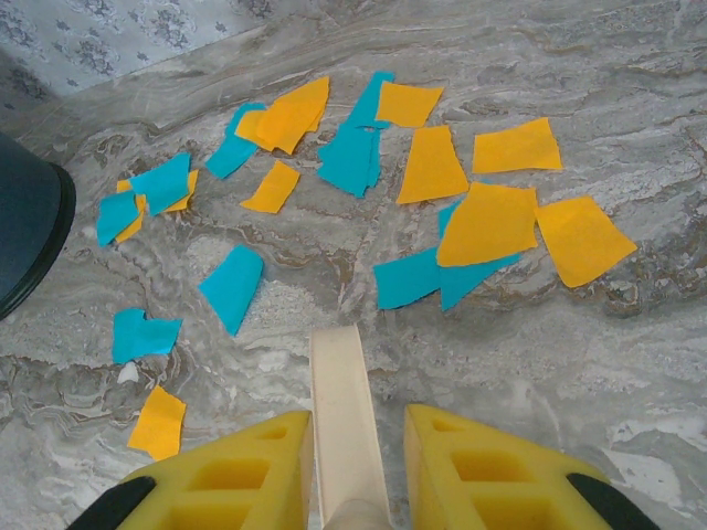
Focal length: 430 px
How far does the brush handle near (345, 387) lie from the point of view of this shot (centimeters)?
15.9 cm
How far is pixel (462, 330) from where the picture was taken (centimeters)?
28.2 cm
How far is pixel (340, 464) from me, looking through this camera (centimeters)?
14.0 cm
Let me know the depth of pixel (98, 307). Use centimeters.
39.8 cm
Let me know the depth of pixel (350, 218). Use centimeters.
35.0 cm
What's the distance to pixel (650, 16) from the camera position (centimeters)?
34.3 cm
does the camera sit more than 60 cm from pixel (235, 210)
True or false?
false
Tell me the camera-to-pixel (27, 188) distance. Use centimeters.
43.4 cm
